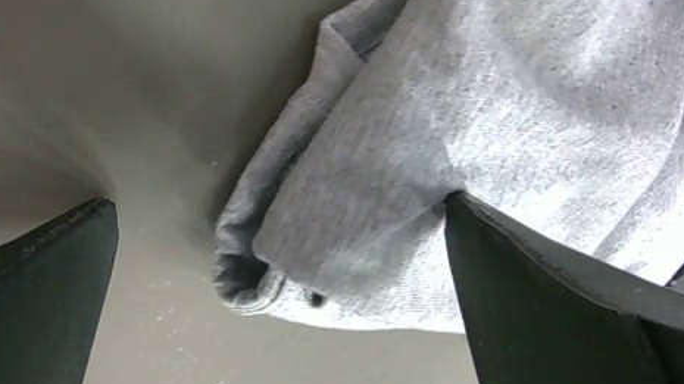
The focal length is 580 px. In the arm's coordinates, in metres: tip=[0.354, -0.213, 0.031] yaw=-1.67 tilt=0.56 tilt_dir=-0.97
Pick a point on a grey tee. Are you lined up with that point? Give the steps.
Grey tee: pixel (537, 66)
Going straight down, the gripper lands at: (275, 208)
Gap right in the picture: about 0.060 m
Gap up in the picture: about 0.036 m
Picture right, in the arm's axes = (cos(yaw), sin(yaw)) = (cos(-1.67), sin(-1.67)) = (-0.099, -0.995)
Picture up, in the arm's axes = (-sin(yaw), cos(yaw)) = (0.995, -0.099)
Move = gap right * picture right + gap up * picture up = 0.060 * (-0.099, -0.995) + 0.036 * (0.995, -0.099) = (0.030, -0.063) m
New position = tip + move = (0.354, -0.213) + (0.030, -0.063) = (0.384, -0.276) m
Distance to move = sqrt(0.030^2 + (-0.063)^2) = 0.070 m
Lined up (within 0.02 m)? 0.070 >= 0.02, so no
